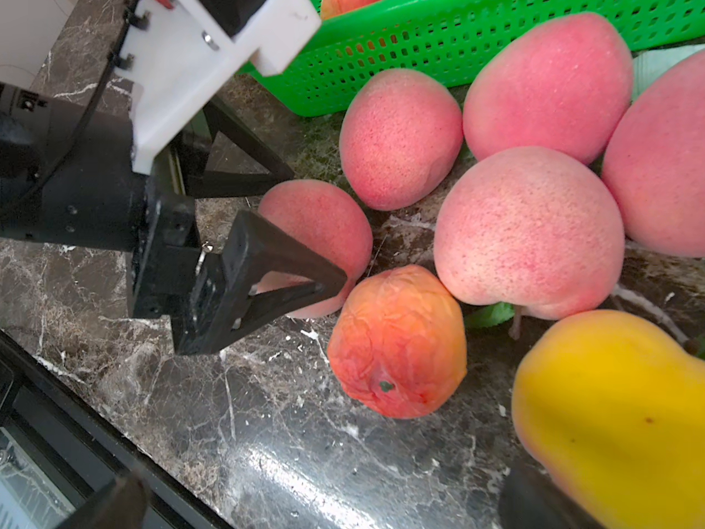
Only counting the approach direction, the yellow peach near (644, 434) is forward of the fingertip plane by 28 millimeters.
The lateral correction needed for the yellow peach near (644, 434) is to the right.
